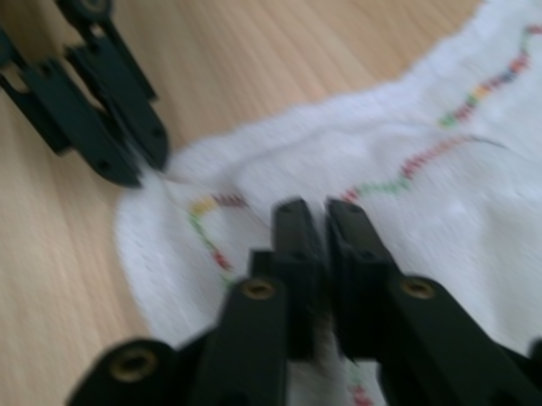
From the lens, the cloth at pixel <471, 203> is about 109 mm away.
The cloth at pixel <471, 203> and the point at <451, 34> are 114 mm apart.
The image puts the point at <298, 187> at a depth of 107 mm.
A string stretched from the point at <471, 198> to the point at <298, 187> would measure 53 mm.
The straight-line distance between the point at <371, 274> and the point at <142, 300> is 56 mm.
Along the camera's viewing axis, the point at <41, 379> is 105 mm out.
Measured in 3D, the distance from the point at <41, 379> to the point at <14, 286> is 29 mm.
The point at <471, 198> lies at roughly 110 mm from the camera.
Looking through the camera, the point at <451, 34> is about 180 mm away.
